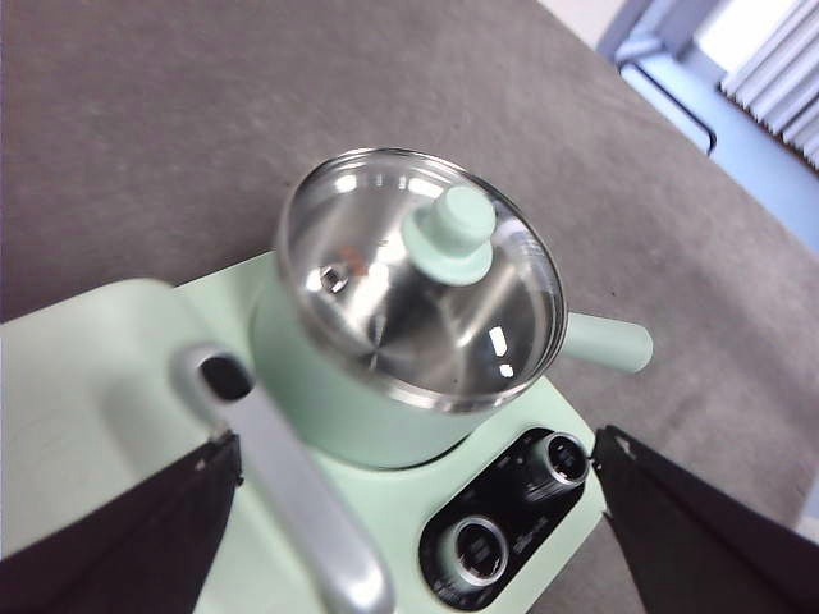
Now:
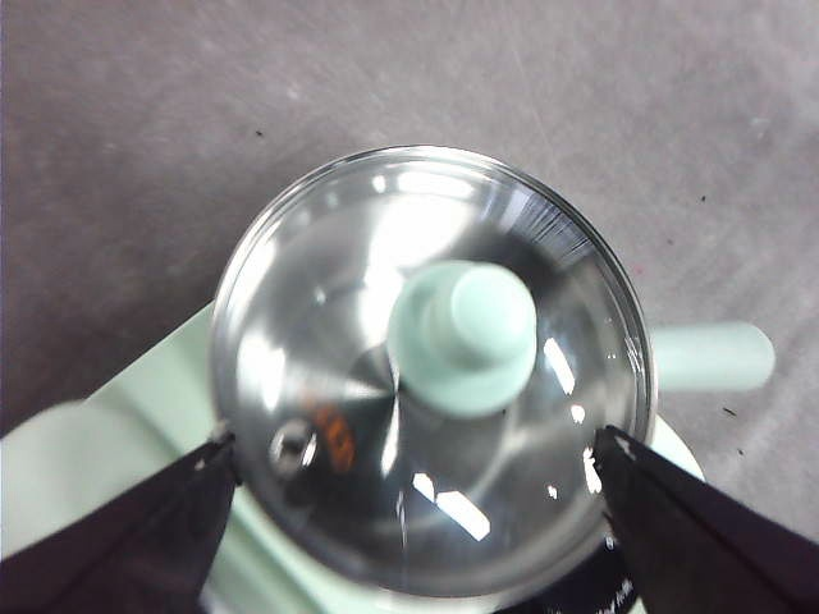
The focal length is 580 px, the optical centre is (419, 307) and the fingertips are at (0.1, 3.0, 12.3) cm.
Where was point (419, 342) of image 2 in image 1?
[419, 234]
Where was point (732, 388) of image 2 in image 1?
[619, 363]
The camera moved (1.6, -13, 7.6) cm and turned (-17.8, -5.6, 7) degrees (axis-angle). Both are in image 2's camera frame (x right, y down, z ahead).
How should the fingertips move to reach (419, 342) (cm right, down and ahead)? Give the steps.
In image 1: (419, 234)
Lens distortion: small
Without the rotation = (419, 234) rotated by (17.8, 5.6, -7) degrees = (457, 33)
Parallax in y = 33 - 342 = -309 px
Pixels from centre = 33 - 307 = -274 px
Depth = (focal length * move down - pixels from centre * move ahead) / parallax = (580 * (-13) - (-274) * 7.6) / (-309) = (-7540 - (-2082.4)) / (-309) = -5457.6 / (-309) = 17.7 cm
Right of the camera = (x - centre x) * depth / focal length = (419 - 419) * 17.7 / 580 = 0.0 cm
Down from the camera = (y - centre y) * depth / focal length = (342 - 307) * 17.7 / 580 = 1.1 cm
Offset = (right, down, depth) - fingertips = (0.0, 1.1, 17.7) - (0.1, 3.0, 12.3) = (-0.1, -1.9, 5.4) cm
Between the fingers? no
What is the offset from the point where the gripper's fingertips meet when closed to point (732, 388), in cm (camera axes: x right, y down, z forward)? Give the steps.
In image 1: (619, 363)
Lens distortion: small
Without the rotation = (619, 363) rotated by (17.8, 5.6, -7) degrees = (686, 149)
Parallax in y = 149 - 388 = -239 px
Pixels from centre = 149 - 307 = -158 px
Depth = (focal length * move down - pixels from centre * move ahead) / parallax = (580 * (-13) - (-158) * 7.6) / (-239) = (-7540 - (-1200.8)) / (-239) = -6339.2 / (-239) = 26.5 cm
Right of the camera = (x - centre x) * depth / focal length = (732 - 419) * 26.5 / 580 = 14.3 cm
Down from the camera = (y - centre y) * depth / focal length = (388 - 307) * 26.5 / 580 = 3.7 cm
Offset = (right, down, depth) - fingertips = (14.3, 3.7, 26.5) - (0.1, 3.0, 12.3) = (14.2, 0.7, 14.2) cm
Between the fingers? no
